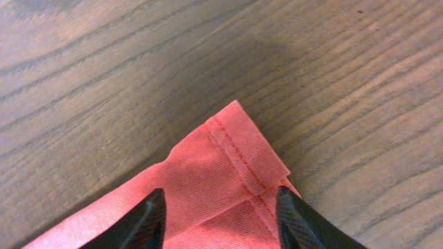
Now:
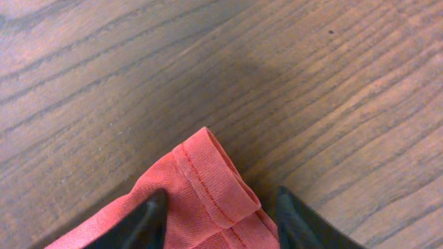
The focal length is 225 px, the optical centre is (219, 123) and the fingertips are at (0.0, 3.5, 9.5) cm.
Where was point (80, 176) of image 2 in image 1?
[118, 144]
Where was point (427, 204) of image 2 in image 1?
out of view
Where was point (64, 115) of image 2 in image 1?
[102, 89]
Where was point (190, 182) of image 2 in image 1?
[224, 149]
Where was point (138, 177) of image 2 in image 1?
[171, 147]
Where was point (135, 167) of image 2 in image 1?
[168, 137]
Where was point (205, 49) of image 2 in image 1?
[235, 28]
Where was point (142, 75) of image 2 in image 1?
[176, 52]
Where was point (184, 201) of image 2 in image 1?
[216, 168]
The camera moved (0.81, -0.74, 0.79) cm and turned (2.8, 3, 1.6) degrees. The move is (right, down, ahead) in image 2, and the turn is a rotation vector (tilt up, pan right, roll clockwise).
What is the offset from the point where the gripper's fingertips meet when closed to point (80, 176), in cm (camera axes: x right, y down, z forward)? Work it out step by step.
Same point in image 1: (118, 144)
Lens distortion: small
Corrected for the turn = (118, 144) rotated by (-2.8, -3, -1.6) degrees = (104, 159)
Shift in x = 104 - 80 = 24 px
Pixels from centre = 104 - 219 = -115 px
Depth = (focal length * move right - pixels from centre * move ahead) / shift = (225 * 0.81 - (-115) * 0.79) / 24 = (182.25 - (-90.85)) / 24 = 273.1 / 24 = 11.4 cm
Right of the camera = (x - centre x) * depth / focal length = (80 - 219) * 11.4 / 225 = -7.0 cm
Down from the camera = (y - centre y) * depth / focal length = (176 - 123) * 11.4 / 225 = 2.7 cm
Offset = (right, down, depth) - fingertips = (-7.0, 2.7, 11.4) - (0.0, 3.5, 9.5) = (-7.0, -0.8, 1.9) cm
Between the fingers? no
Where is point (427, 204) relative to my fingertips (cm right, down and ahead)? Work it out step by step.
Same point in image 1: out of view, so can't triangulate
Depth by eye: about 9.3 cm
Right of the camera = (x - centre x) * depth / focal length = (427 - 219) * 9.3 / 225 = 8.6 cm
Down from the camera = (y - centre y) * depth / focal length = (204 - 123) * 9.3 / 225 = 3.3 cm
Offset = (right, down, depth) - fingertips = (8.6, 3.3, 9.3) - (0.0, 3.5, 9.5) = (8.6, -0.2, -0.2) cm
Between the fingers? no
